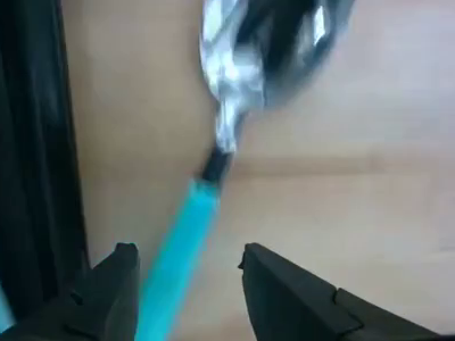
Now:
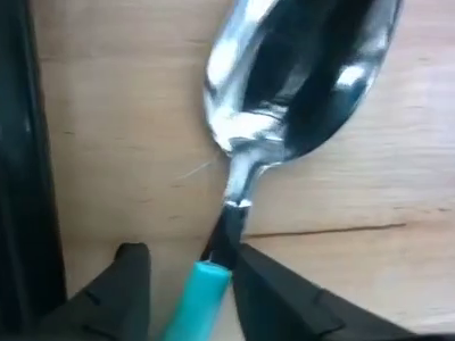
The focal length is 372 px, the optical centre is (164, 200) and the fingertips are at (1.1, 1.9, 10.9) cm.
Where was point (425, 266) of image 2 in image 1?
[389, 206]
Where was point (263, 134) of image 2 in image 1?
[246, 85]
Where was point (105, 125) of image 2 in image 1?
[119, 72]
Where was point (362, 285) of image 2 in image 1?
[332, 220]
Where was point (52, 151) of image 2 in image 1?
[73, 97]
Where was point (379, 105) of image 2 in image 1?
[347, 58]
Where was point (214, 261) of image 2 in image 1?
[206, 187]
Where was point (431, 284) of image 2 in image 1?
[396, 224]
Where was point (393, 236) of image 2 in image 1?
[359, 178]
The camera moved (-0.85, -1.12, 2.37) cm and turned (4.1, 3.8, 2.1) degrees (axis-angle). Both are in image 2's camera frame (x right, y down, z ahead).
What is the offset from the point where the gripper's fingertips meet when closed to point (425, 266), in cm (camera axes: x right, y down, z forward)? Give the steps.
Same point in image 1: (389, 206)
Lens distortion: small
Corrected for the turn = (389, 206) rotated by (-4.1, -3.8, -2.1) degrees = (358, 224)
Shift in x = 358 - 425 = -67 px
Pixels from centre = 358 - 164 = 194 px
Depth = (focal length * move right - pixels from centre * move ahead) / shift = (372 * (-0.85) - 194 * 2.37) / (-67) = (-316.2 - 459.78) / (-67) = -775.98 / (-67) = 11.6 cm
Right of the camera: about 8.3 cm
Down from the camera: about 2.1 cm
Offset = (right, down, depth) - fingertips = (8.3, 2.1, 11.6) - (1.1, 1.9, 10.9) = (7.2, 0.2, 0.7) cm
Is that point where the fingertips would close? no
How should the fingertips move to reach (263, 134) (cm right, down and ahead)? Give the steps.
Same point in image 1: (246, 85)
Lens distortion: small
Corrected for the turn = (246, 85) rotated by (-4.1, -3.8, -2.1) degrees = (216, 112)
Shift in x = 216 - 263 = -47 px
Pixels from centre = 216 - 164 = 52 px
Depth = (focal length * move right - pixels from centre * move ahead) / shift = (372 * (-0.85) - 52 * 2.37) / (-47) = (-316.2 - 123.24) / (-47) = -439.44 / (-47) = 9.3 cm
Right of the camera = (x - centre x) * depth / focal length = (263 - 164) * 9.3 / 372 = 2.5 cm
Down from the camera = (y - centre y) * depth / focal length = (134 - 200) * 9.3 / 372 = -1.7 cm
Offset = (right, down, depth) - fingertips = (2.5, -1.7, 9.3) - (1.1, 1.9, 10.9) = (1.4, -3.6, -1.6) cm
Is that point where the fingertips would close? no
